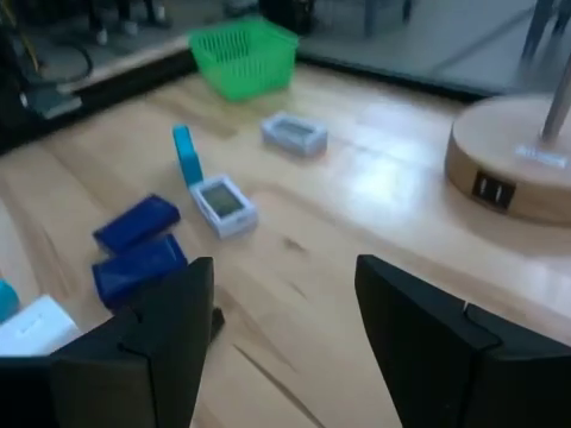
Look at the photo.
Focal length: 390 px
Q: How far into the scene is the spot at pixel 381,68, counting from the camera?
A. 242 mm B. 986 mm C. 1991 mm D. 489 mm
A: D.
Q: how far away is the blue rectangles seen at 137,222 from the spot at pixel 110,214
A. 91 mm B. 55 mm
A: B.
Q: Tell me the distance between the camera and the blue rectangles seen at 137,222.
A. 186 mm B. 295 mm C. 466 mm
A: B.
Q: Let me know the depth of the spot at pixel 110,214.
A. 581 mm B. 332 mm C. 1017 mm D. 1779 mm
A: B.
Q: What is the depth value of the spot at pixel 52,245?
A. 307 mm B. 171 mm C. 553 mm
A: A.
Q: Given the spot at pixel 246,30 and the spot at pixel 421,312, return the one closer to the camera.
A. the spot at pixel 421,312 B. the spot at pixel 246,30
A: A.
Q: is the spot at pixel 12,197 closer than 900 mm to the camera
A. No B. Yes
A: B.
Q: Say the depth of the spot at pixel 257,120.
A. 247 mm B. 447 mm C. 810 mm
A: B.
